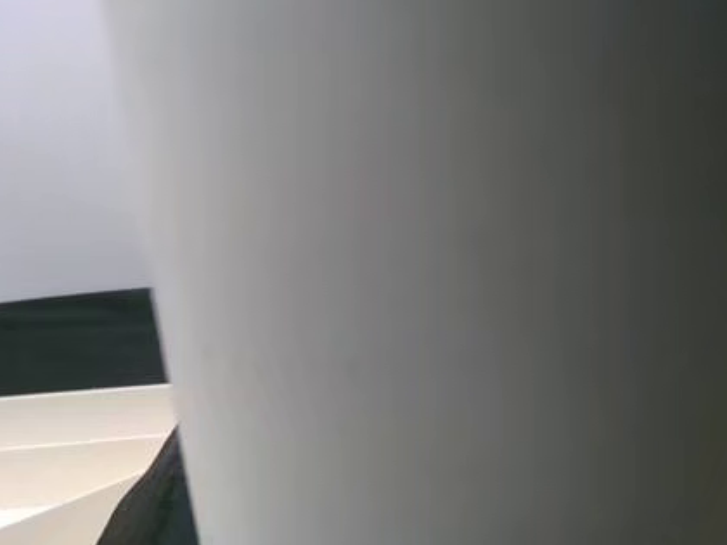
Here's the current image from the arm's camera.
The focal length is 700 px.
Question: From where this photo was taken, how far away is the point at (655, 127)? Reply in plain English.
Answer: About 4.2 centimetres.

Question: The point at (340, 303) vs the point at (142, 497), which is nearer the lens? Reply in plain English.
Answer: The point at (340, 303) is closer to the camera.

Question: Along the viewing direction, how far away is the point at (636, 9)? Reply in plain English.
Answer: It's 4.0 centimetres away.

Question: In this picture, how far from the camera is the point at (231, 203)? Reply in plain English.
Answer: The camera is 5.0 centimetres from the point at (231, 203).

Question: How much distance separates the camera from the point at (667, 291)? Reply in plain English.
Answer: Roughly 4.5 centimetres from the viewpoint.

